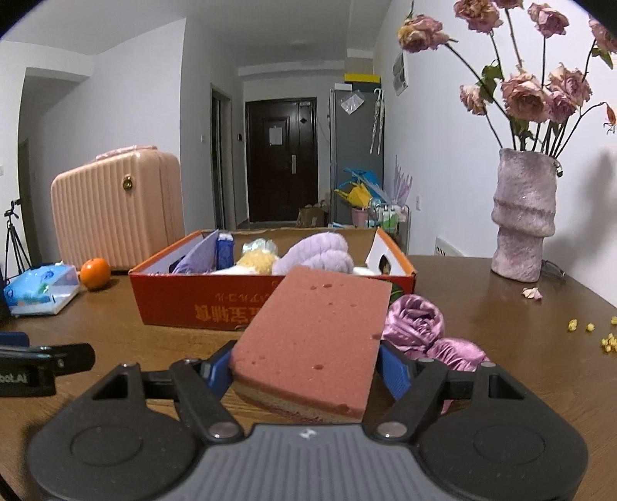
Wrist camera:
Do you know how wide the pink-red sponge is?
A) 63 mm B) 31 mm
A
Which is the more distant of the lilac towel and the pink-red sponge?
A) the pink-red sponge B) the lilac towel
B
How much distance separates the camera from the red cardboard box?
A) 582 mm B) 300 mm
B
